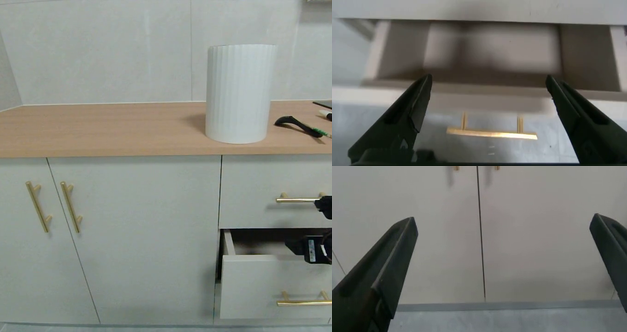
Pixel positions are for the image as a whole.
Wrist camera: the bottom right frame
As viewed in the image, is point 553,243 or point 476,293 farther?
point 476,293

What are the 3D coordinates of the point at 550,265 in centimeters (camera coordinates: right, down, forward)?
(19.8, 4.5, 65.0)

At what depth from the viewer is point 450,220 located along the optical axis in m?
0.560

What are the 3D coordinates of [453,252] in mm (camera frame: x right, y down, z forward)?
(-66, 8, 625)

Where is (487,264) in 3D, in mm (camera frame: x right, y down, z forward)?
(24, 40, 651)

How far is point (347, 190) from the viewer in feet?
1.686

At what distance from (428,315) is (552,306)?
0.431 m

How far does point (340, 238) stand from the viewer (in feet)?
1.977

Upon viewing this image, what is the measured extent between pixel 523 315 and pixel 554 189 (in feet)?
1.570

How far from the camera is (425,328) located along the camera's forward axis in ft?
2.667

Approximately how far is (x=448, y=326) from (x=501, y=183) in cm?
53.0

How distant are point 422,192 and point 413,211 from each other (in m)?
0.058

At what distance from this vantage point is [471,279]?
691 mm

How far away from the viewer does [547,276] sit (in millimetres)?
679

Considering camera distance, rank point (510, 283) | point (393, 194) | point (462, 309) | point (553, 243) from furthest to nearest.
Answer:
1. point (462, 309)
2. point (510, 283)
3. point (553, 243)
4. point (393, 194)

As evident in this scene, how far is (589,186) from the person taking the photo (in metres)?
0.495

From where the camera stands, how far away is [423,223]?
56.6cm

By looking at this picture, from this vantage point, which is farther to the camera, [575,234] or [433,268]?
[433,268]

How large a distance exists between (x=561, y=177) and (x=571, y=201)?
68mm

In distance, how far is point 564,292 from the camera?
72.1 centimetres

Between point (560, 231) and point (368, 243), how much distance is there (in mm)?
484

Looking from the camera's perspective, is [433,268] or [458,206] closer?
[458,206]

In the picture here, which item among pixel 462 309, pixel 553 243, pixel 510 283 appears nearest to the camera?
pixel 553 243
